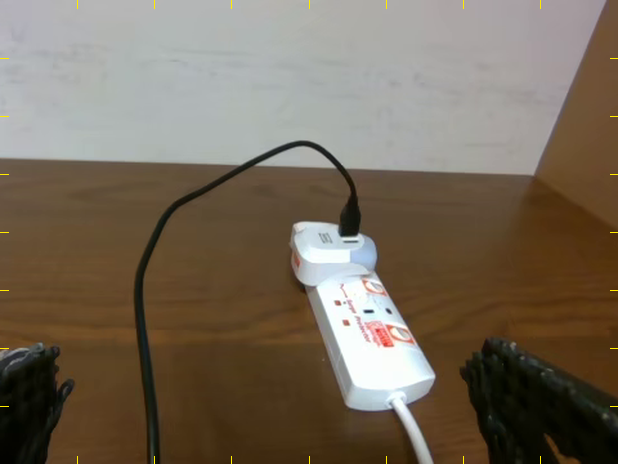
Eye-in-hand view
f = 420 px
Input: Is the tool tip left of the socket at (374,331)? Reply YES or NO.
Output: YES.
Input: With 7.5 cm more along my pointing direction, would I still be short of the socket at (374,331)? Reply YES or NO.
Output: YES.
